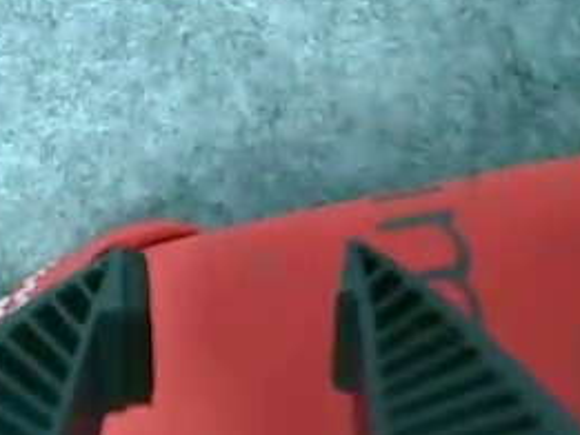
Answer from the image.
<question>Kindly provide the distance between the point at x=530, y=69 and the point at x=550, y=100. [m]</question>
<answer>0.006 m</answer>
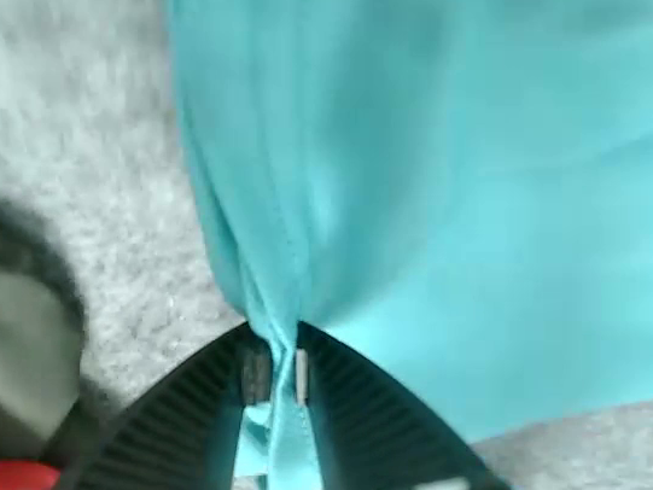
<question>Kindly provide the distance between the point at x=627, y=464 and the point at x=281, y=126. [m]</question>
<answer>0.216 m</answer>
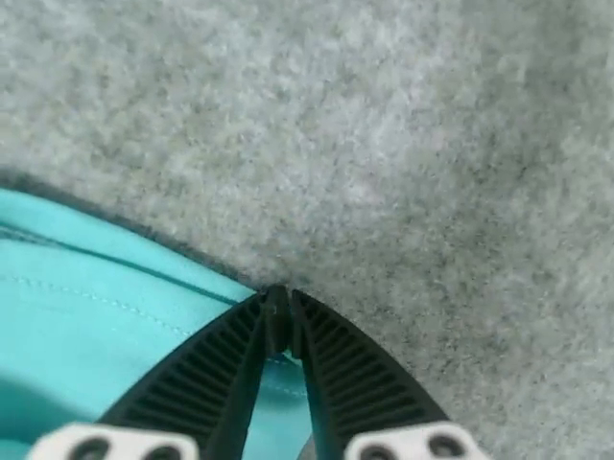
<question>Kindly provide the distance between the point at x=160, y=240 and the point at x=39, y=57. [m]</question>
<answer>0.057 m</answer>
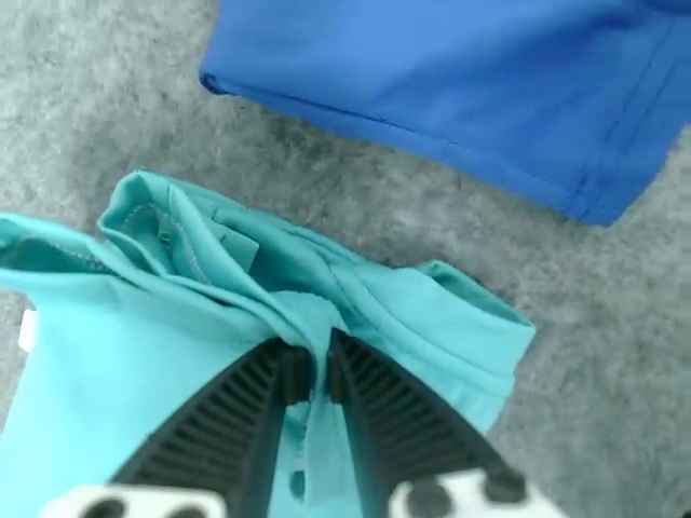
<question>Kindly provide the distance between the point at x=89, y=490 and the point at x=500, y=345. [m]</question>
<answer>0.125 m</answer>
